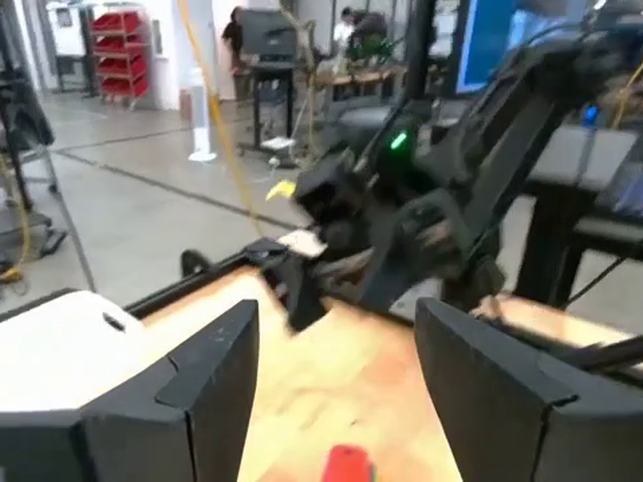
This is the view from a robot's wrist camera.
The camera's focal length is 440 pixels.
[INFO] farther item, the point at x=493, y=149 vs the point at x=292, y=330: point at x=493, y=149
[INFO] depth of the point at x=411, y=42 (mm): 987
[INFO] farther from camera (the point at x=343, y=418 vs the point at x=240, y=417): point at x=343, y=418
